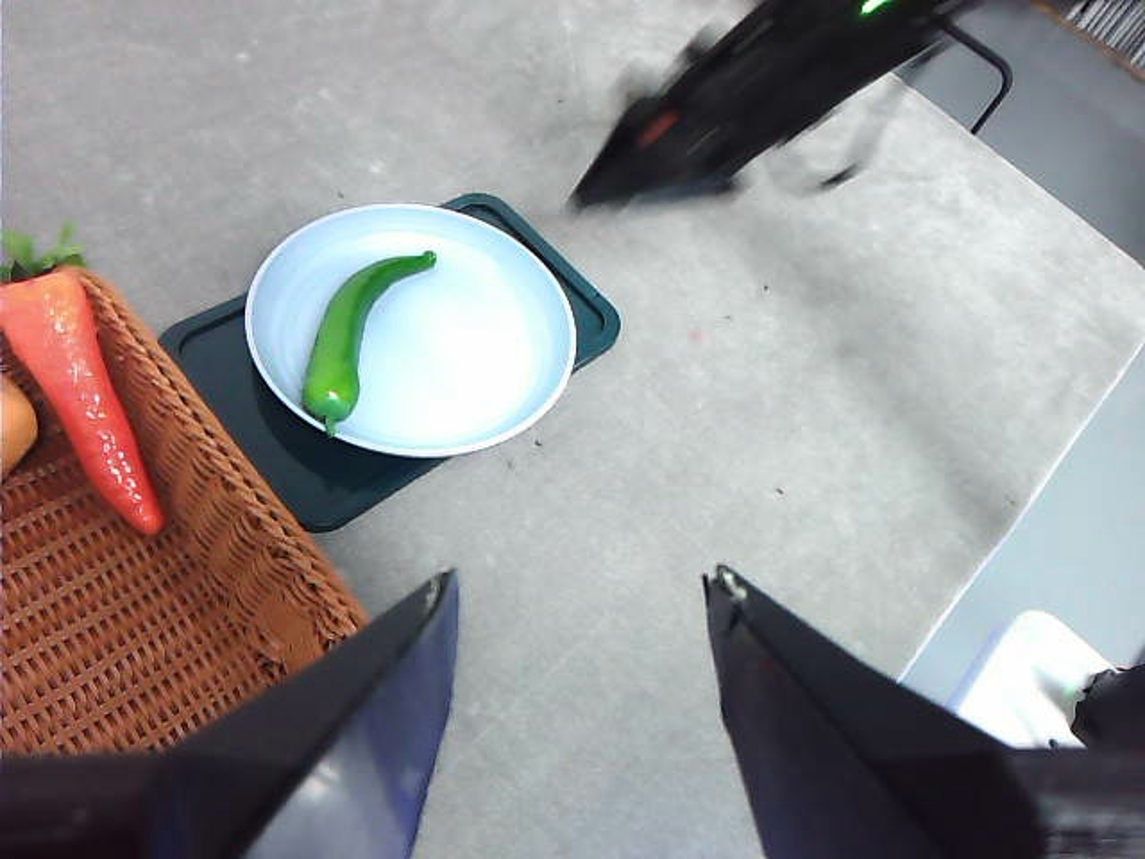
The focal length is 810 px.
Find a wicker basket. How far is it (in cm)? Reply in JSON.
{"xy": [136, 636], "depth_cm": 38.6}
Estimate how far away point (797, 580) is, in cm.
50.3
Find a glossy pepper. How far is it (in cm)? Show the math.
Location: (45, 312)
Edges: (32, 278), (110, 503)
Span in the image = √((110 - 32)² + (503 - 278)²) = 238 px
Actual span ≈ 11.5 cm
Depth = focal length · actual span / span in the image = 810 · 11.5 / 238 = 39.1 cm
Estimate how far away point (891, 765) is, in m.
0.073
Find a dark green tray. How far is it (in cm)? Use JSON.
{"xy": [328, 482], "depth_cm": 45.6}
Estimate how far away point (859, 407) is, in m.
0.593
